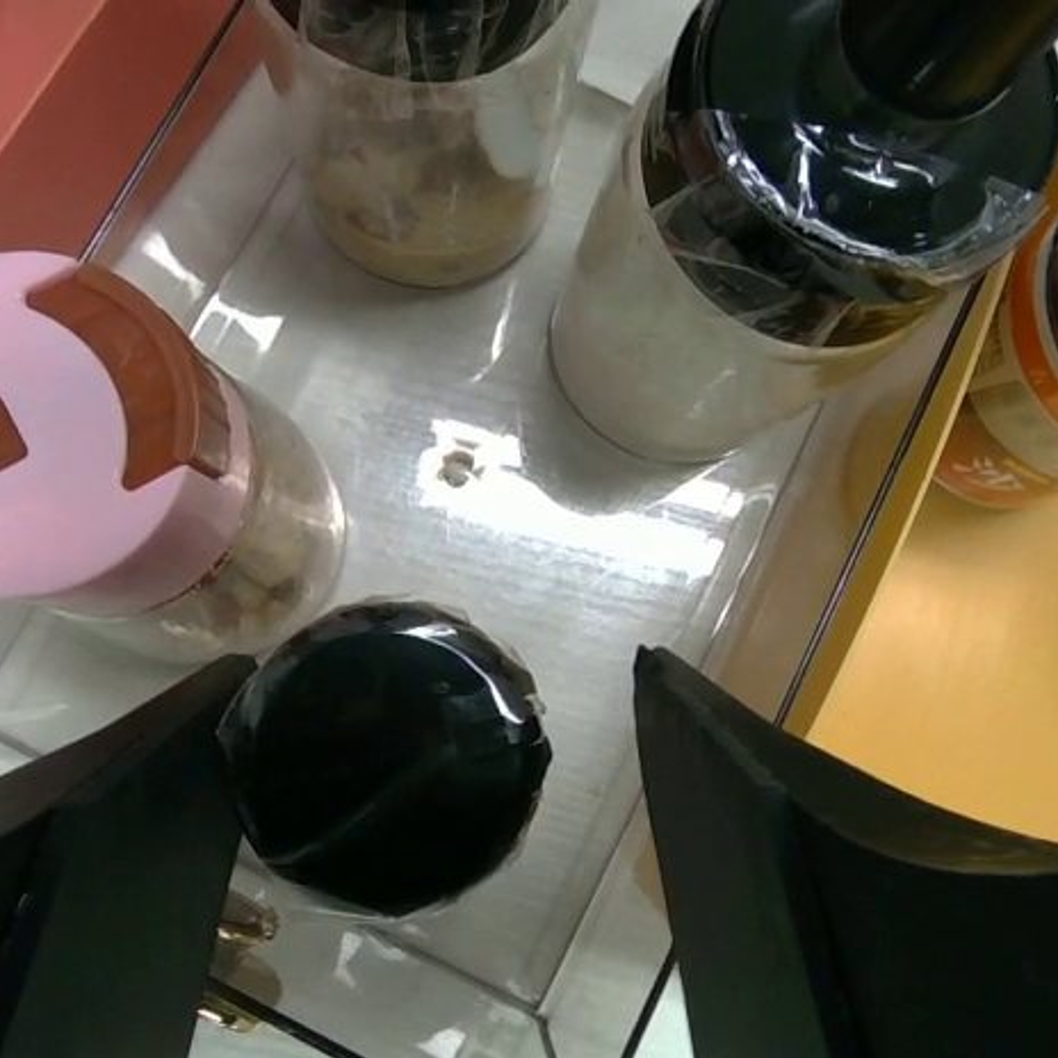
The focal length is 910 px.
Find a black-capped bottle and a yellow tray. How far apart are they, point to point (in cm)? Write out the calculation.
Black-capped bottle: at (391, 753), depth ~ 11.1 cm
Yellow tray: at (977, 685), depth ~ 22.9 cm
Offset across the image ~ 13.9 cm
Depth offset = 22.9 - 11.1 = 11.8 cm
Distance = sqrt(offset across the image**2 + depth offset**2) = sqrt(13.9**2 + 11.8**2) = 18.2 cm
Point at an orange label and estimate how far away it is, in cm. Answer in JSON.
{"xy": [1034, 345], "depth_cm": 17.4}
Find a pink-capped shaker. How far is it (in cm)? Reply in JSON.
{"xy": [30, 434], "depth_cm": 11.5}
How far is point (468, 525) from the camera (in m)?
0.23
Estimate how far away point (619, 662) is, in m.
0.23
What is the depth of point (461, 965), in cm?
21.5
